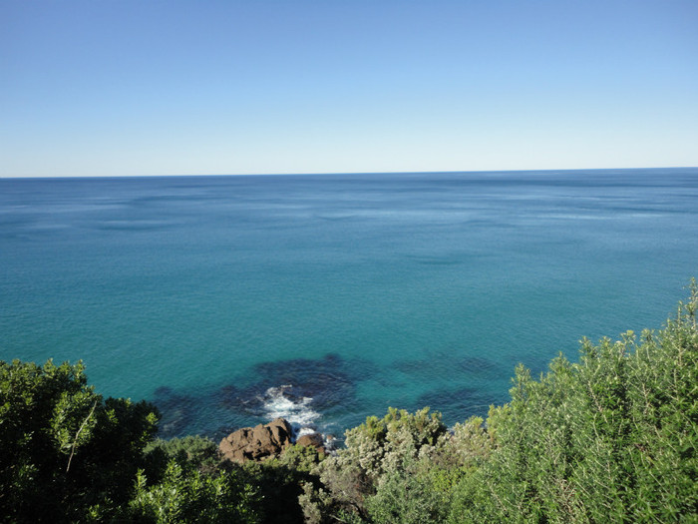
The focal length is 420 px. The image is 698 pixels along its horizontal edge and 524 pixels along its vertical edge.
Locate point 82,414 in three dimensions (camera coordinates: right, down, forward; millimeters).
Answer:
(-8701, 4977, 13820)

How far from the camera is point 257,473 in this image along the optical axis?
25.1m

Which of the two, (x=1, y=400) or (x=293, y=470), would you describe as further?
(x=293, y=470)

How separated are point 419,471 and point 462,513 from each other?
23.9 ft

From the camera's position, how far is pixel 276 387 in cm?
4181

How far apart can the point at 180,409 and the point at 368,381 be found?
1774cm

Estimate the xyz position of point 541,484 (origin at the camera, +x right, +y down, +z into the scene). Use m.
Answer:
(6.23, 7.18, 13.69)

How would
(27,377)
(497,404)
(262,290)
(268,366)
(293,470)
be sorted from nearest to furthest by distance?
(27,377), (293,470), (497,404), (268,366), (262,290)

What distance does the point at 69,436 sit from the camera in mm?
12742

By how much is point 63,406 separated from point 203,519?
5.88 meters

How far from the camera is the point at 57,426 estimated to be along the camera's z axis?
508 inches

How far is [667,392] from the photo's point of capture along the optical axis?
12.6 m

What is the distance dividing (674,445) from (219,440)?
102 ft

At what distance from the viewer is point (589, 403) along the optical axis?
14.1 metres

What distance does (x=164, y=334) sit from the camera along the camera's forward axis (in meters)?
51.6

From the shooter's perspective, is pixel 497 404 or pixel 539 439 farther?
pixel 497 404

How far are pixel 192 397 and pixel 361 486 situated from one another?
22081 mm

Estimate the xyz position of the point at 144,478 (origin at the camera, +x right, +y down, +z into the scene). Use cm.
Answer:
(-576, 609, 1191)

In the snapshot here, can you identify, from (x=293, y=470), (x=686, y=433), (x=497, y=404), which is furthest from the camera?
(x=497, y=404)

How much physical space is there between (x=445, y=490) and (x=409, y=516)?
4.40 meters

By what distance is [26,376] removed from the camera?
1398 cm

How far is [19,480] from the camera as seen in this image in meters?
10.7
